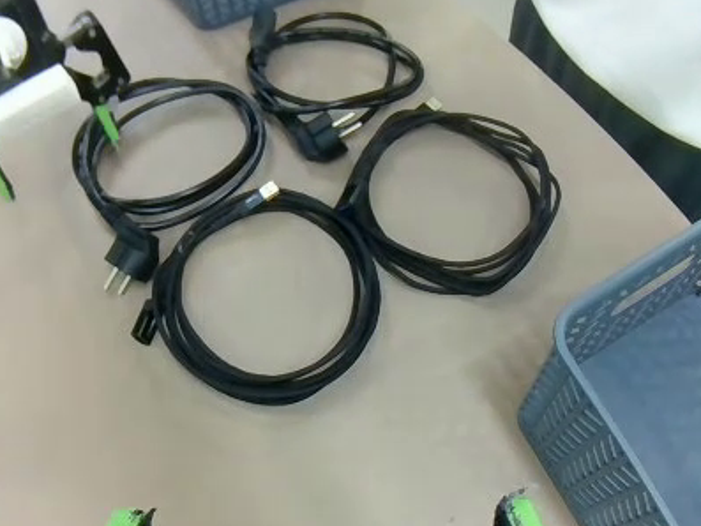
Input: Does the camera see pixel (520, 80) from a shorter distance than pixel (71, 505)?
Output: nope
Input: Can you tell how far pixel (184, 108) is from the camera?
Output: around 56 cm
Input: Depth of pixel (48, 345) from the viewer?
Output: around 44 cm
